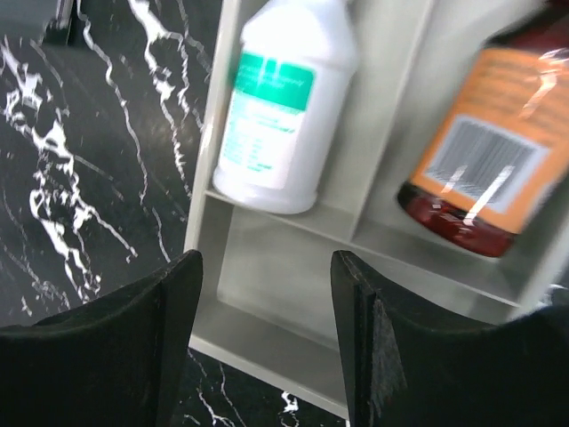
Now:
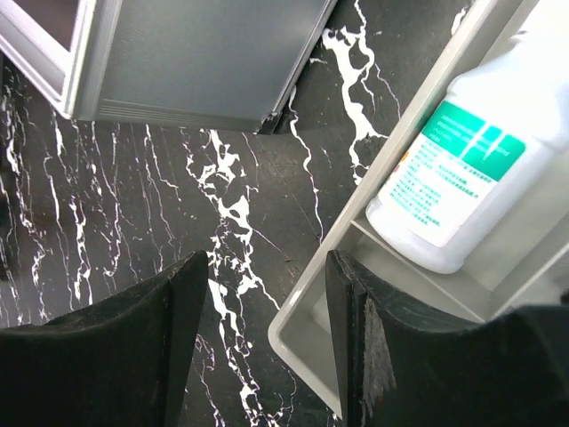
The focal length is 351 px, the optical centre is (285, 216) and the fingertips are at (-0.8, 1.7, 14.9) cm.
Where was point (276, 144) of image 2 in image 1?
[74, 58]
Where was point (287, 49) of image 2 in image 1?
out of view
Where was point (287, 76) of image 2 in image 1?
out of view
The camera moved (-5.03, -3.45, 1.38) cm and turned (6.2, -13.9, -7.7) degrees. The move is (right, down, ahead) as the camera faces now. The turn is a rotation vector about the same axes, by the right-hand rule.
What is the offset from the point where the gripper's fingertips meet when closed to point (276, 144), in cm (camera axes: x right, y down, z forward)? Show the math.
Same point in image 1: (74, 58)
Lens distortion: small
Corrected for the turn = (74, 58) rotated by (-6.2, 13.9, 7.7) degrees = (200, 97)
Shift in x = 200 - 276 = -76 px
Pixels from centre = 200 - 285 = -85 px
Depth = (focal length · move right - pixels from centre · move ahead) / shift = (351 · (-5.03) - (-85) · 1.38) / (-76) = (-1765.53 - (-117.3)) / (-76) = -1648.23 / (-76) = 21.7 cm
Right of the camera = (x - centre x) · depth / focal length = (276 - 285) · 21.7 / 351 = -0.6 cm
Down from the camera = (y - centre y) · depth / focal length = (144 - 216) · 21.7 / 351 = -4.5 cm
Offset = (right, down, depth) - fingertips = (-0.6, -4.5, 21.7) - (-0.8, 1.7, 14.9) = (0.2, -6.2, 6.8) cm
Between the fingers? no
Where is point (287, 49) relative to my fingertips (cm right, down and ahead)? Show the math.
Same point in image 1: out of view, so can't triangulate
Estimated depth ≈ 17.5 cm
Right of the camera = (x - centre x) · depth / focal length = (287 - 285) · 17.5 / 351 = 0.1 cm
Down from the camera = (y - centre y) · depth / focal length = (49 - 216) · 17.5 / 351 = -8.3 cm
Offset = (right, down, depth) - fingertips = (0.1, -8.3, 17.5) - (-0.8, 1.7, 14.9) = (0.9, -10.0, 2.6) cm
Between the fingers? no
